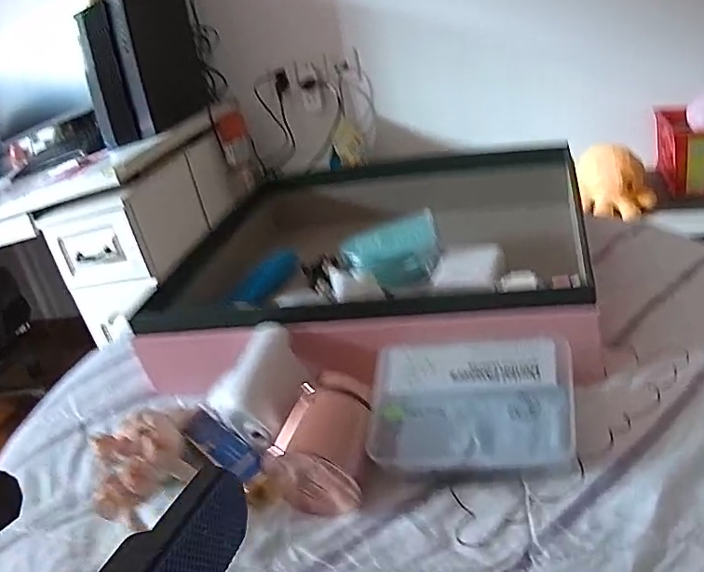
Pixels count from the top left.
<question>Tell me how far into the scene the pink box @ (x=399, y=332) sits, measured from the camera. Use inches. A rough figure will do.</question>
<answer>11 inches</answer>
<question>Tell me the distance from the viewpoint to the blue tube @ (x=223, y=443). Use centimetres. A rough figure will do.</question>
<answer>29 centimetres</answer>
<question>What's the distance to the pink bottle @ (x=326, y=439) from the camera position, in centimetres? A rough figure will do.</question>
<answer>24 centimetres</answer>
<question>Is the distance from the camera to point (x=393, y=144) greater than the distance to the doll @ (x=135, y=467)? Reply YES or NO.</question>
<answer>YES</answer>
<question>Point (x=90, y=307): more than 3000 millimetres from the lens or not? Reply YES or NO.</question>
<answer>NO</answer>
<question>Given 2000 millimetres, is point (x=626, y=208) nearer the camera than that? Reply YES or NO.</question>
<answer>YES</answer>
